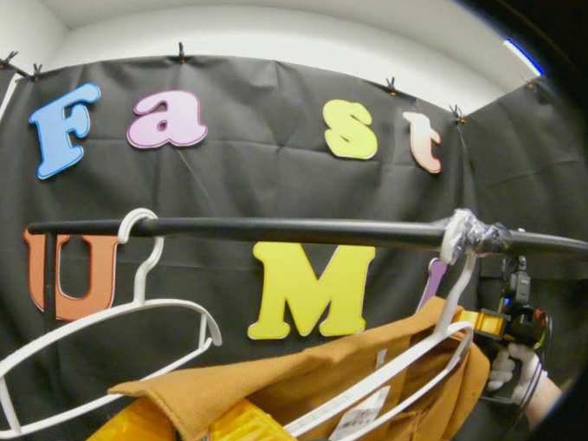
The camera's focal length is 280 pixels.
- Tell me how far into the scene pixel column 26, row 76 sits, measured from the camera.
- 469 millimetres
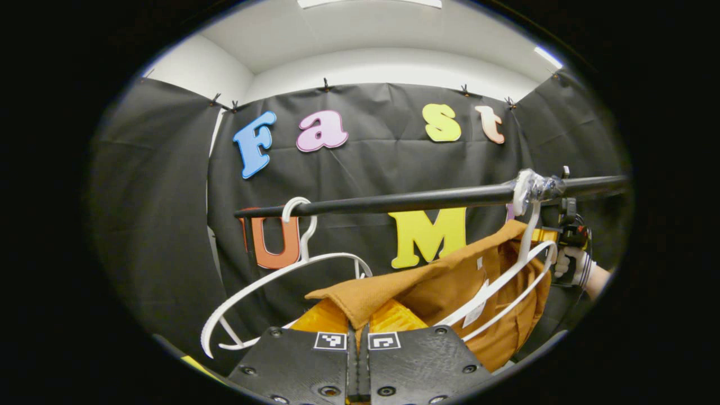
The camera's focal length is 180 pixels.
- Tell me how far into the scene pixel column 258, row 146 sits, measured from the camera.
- 609 millimetres
